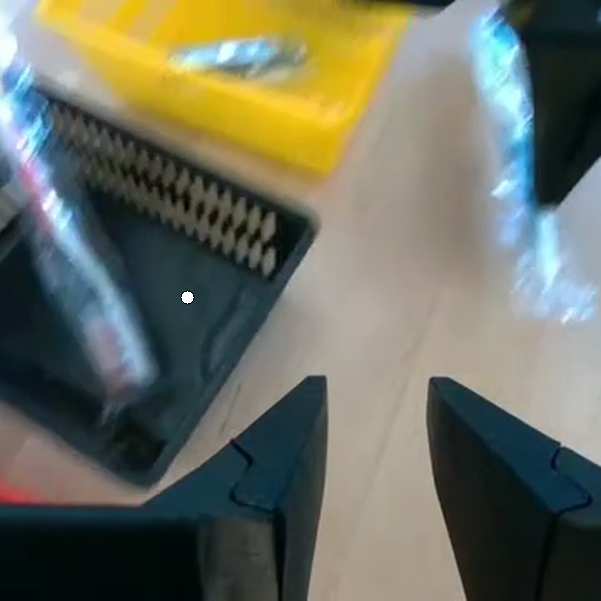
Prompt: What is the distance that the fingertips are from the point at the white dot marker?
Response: 15.5 centimetres

